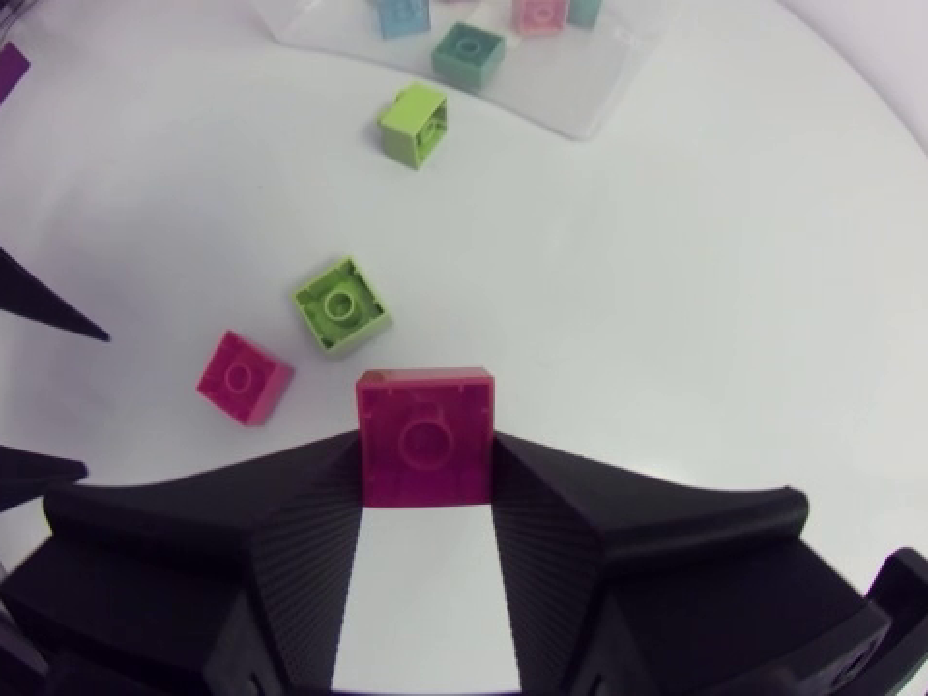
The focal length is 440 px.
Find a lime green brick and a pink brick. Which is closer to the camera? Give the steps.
Lime green brick: pixel (345, 316), depth ≈ 18.1 cm
Pink brick: pixel (422, 406), depth ≈ 9.8 cm
Comparison: 9.8 < 18.1
Closer: pink brick
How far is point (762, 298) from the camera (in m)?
0.197
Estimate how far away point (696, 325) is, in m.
0.196
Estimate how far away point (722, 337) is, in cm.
19.4
